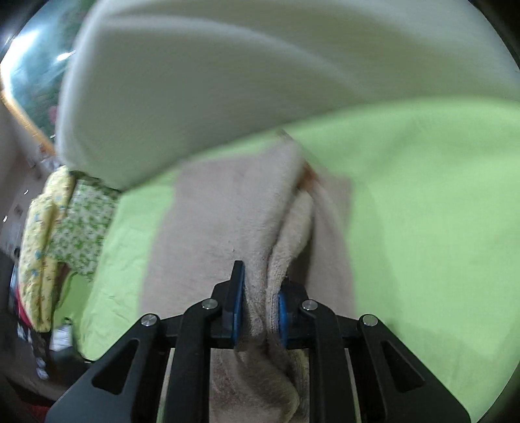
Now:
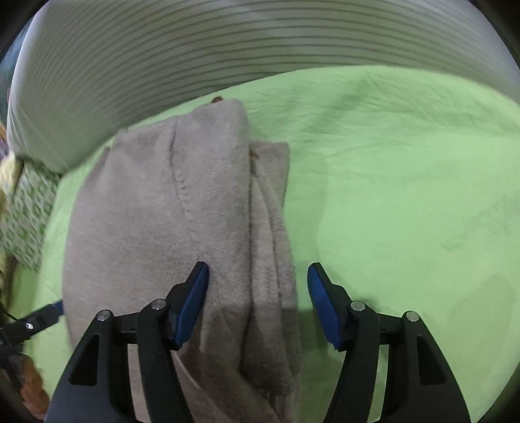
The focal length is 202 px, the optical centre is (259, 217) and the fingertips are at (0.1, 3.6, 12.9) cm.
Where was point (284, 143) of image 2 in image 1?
[348, 176]
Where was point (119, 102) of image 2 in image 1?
[188, 130]
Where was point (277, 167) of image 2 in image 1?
[341, 197]
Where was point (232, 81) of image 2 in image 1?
[298, 115]
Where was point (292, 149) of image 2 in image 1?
[355, 181]
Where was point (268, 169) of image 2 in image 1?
[335, 199]
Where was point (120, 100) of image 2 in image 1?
[189, 129]
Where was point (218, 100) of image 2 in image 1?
[282, 134]
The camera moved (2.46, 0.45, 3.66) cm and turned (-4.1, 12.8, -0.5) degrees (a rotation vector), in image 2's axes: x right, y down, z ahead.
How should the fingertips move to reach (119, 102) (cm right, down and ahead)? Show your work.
In image 1: (188, 130)
Lens distortion: too large to triangulate
Depth ≈ 16.8 cm
Right of the camera ≈ -16.9 cm
Down from the camera ≈ -13.9 cm
Offset = (right, down, depth) - fingertips = (-16.9, -13.9, 16.8) - (0.1, 3.6, 12.9) = (-17.0, -17.5, 3.9) cm
Between the fingers? no
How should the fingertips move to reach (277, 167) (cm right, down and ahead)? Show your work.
In image 1: (341, 197)
Lens distortion: too large to triangulate
Depth ≈ 13.6 cm
Right of the camera = (x - centre x) * depth / focal length = (277 - 259) * 13.6 / 202 = 1.2 cm
Down from the camera = (y - centre y) * depth / focal length = (167 - 217) * 13.6 / 202 = -3.4 cm
Offset = (right, down, depth) - fingertips = (1.2, -3.4, 13.6) - (0.1, 3.6, 12.9) = (1.1, -7.0, 0.7) cm
Between the fingers? no
